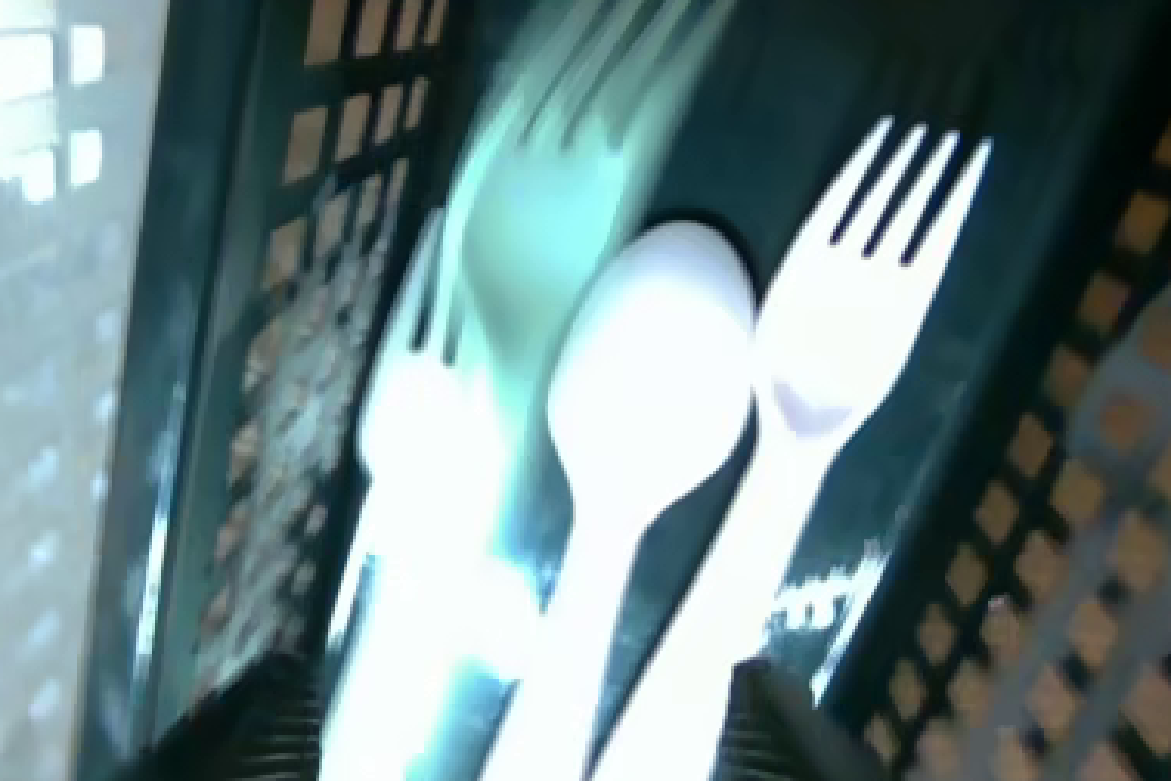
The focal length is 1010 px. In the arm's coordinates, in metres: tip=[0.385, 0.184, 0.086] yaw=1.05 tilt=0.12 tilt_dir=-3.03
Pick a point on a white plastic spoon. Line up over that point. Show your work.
White plastic spoon: at (652, 382)
Where the gripper would land: (552, 411)
Offset right in the picture ~ 0.018 m
Offset up in the picture ~ 0.005 m
Picture right, in the arm's axes = (cos(yaw), sin(yaw)) = (cos(1.05), sin(1.05)) = (0.498, 0.867)
Picture up, in the arm's axes = (-sin(yaw), cos(yaw)) = (-0.867, 0.498)
Move = offset right * picture right + offset up * picture up = 0.018 * (0.498, 0.867) + 0.005 * (-0.867, 0.498) = (0.005, 0.018) m
Target = tip + move = (0.385, 0.184) + (0.005, 0.018) = (0.390, 0.202) m
Length of the move = sqrt(0.005**2 + 0.018**2) = 0.019 m
Already lined up (within 0.02 m)? 0.019 < 0.02, so yes
